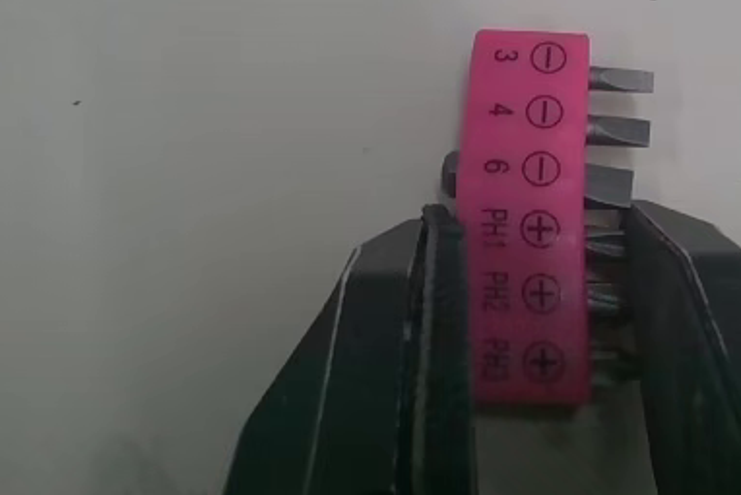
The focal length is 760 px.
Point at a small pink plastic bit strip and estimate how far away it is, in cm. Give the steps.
Position in the image: (518, 187)
Endpoints: (492, 403), (573, 35)
Apparent size = √((573 − 492)² + (403 − 35)²) = 377 px
Physical size ≈ 4.7 cm
Depth = focal length × physical size / apparent size = 760 × 4.7 / 377 = 9.5 cm
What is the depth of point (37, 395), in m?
0.09
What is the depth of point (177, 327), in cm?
9.3
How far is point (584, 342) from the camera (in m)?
0.09
